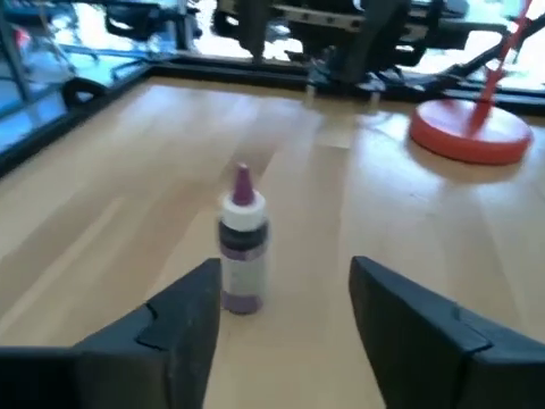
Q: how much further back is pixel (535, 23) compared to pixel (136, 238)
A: Along the depth axis, pixel (535, 23) lies beyond pixel (136, 238) by 183 millimetres.
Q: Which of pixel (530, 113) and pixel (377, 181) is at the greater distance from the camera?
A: From the camera's viewpoint, the farther of pixel (530, 113) and pixel (377, 181) is pixel (530, 113).
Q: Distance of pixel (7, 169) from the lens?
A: From the lens, pixel (7, 169) is about 407 millimetres away.
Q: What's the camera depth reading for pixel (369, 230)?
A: The camera depth at pixel (369, 230) is 365 millimetres.
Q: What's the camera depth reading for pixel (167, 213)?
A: From where the picture was taken, pixel (167, 213) is about 368 millimetres away.
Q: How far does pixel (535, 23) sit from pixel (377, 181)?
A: Taking depth into account, pixel (377, 181) and pixel (535, 23) are 323 millimetres apart.
